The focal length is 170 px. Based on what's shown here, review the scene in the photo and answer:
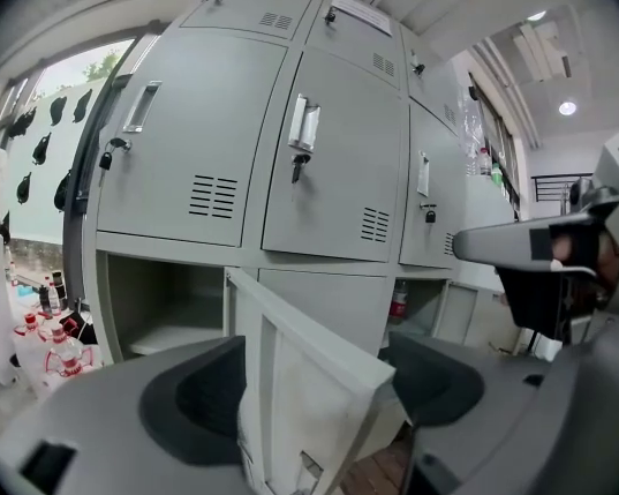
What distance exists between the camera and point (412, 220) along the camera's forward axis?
348 mm

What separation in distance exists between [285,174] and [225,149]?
104 millimetres

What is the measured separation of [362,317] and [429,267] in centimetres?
23.2

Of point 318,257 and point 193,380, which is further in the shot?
point 318,257

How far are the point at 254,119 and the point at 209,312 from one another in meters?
0.529

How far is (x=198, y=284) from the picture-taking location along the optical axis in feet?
1.915

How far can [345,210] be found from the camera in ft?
0.981

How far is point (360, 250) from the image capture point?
1.047 feet

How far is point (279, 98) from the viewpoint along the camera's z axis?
0.252m

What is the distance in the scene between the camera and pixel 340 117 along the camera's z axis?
28.1 cm

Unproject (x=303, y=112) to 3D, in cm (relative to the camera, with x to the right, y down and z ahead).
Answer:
(-1.2, -22.7, 25.1)

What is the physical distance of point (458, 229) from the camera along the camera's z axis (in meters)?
0.432

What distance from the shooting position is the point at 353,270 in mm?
323

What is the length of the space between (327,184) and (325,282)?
6.75 inches

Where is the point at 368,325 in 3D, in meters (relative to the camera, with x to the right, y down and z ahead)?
(0.129, 0.174, 0.350)

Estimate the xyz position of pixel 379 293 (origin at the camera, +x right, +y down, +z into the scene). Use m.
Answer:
(0.152, 0.100, 0.351)

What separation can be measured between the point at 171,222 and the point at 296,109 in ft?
0.879

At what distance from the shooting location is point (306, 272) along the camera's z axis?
0.969 ft

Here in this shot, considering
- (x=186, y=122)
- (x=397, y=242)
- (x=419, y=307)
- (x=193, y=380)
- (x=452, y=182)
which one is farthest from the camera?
(x=419, y=307)

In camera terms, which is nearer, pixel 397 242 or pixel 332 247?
pixel 332 247

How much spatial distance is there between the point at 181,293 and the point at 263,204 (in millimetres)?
542

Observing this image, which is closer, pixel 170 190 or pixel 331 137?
pixel 170 190

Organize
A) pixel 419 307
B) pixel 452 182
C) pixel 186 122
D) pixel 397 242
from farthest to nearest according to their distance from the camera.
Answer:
pixel 419 307 > pixel 452 182 > pixel 397 242 > pixel 186 122
